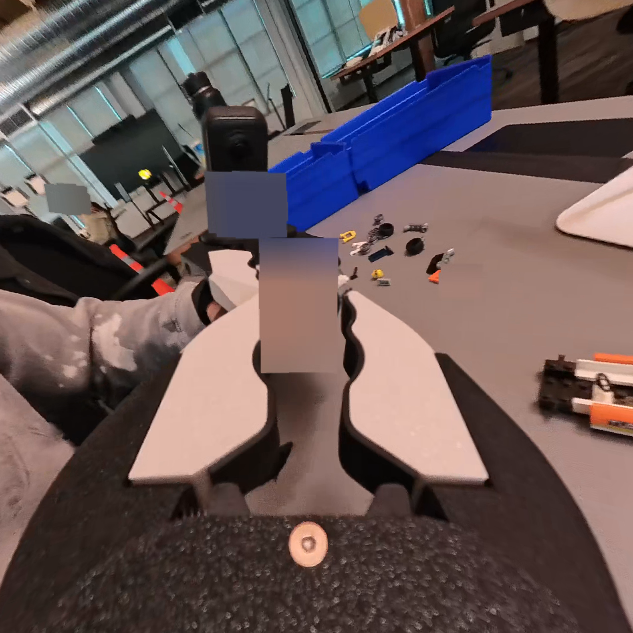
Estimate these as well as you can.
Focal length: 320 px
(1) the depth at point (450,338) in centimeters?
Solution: 27.6 centimetres
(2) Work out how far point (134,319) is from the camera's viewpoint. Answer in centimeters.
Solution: 35.2 centimetres
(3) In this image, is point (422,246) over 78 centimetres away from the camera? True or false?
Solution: False
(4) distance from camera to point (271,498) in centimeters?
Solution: 23.9 centimetres
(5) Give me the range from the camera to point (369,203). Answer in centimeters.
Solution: 58.7 centimetres
